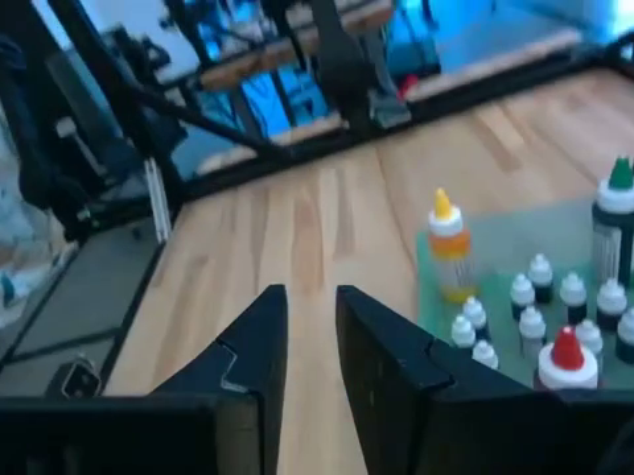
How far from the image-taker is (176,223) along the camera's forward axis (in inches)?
30.13

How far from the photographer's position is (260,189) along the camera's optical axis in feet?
2.47

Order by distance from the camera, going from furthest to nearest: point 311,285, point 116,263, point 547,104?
point 116,263 → point 547,104 → point 311,285

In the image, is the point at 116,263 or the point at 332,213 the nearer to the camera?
the point at 332,213

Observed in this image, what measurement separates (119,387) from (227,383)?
498 mm

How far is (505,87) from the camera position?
705mm

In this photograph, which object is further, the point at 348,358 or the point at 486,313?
the point at 486,313

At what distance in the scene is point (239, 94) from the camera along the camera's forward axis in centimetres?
172.0

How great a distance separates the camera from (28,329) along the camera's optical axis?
225.6cm

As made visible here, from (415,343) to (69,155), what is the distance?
271.5cm

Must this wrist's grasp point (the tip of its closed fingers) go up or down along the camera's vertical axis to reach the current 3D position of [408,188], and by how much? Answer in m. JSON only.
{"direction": "up", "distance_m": 0.085}

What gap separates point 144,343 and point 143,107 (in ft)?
1.34

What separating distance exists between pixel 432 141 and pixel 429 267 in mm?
277

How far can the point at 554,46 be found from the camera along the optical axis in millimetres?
744

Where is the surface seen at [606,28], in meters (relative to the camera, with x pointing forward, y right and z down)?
(0.718, 0.456, -0.331)

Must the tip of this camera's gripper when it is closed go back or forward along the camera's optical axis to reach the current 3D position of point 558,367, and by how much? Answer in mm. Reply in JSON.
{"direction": "forward", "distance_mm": 131}

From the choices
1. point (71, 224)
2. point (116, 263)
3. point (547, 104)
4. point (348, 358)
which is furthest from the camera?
point (116, 263)

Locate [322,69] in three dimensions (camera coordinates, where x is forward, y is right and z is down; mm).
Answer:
(665, 8, -259)

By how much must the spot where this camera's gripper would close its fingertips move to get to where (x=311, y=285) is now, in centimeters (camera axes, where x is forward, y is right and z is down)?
(40.0, -0.9, 3.8)

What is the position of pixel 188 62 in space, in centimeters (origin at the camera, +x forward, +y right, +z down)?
(179.5, -55.1, -74.8)

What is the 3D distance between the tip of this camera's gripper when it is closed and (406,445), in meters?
0.04

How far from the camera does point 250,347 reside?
0.07 metres

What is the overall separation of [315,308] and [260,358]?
1.364ft

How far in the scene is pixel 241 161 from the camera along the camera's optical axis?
82.5 cm

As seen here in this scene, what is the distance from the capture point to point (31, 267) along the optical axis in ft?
8.46

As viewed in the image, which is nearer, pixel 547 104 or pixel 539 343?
pixel 539 343

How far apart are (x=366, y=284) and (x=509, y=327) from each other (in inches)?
5.90
